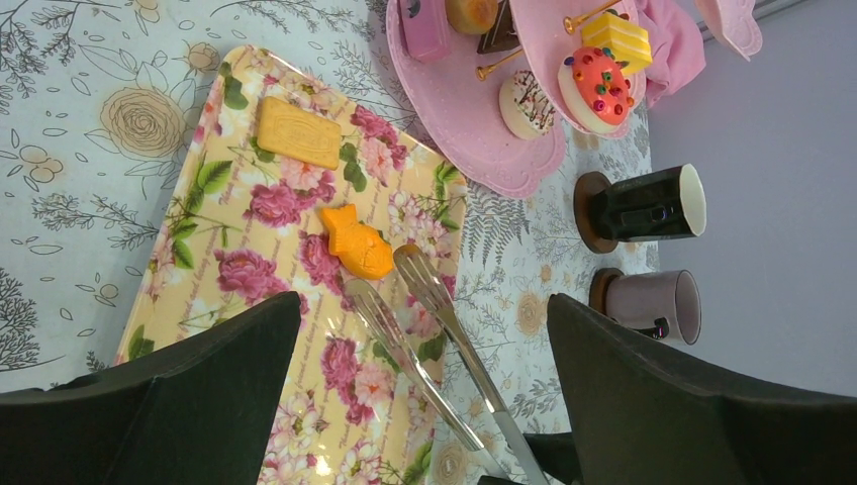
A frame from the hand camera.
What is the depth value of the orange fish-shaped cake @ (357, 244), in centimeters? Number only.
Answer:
29.4
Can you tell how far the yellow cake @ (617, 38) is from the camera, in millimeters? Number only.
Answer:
355
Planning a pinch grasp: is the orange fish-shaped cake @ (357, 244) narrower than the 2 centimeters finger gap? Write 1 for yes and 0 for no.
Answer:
0
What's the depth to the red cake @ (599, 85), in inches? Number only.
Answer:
12.3
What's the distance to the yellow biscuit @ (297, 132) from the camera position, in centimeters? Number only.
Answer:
28.3
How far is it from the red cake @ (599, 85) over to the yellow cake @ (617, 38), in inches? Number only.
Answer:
3.0
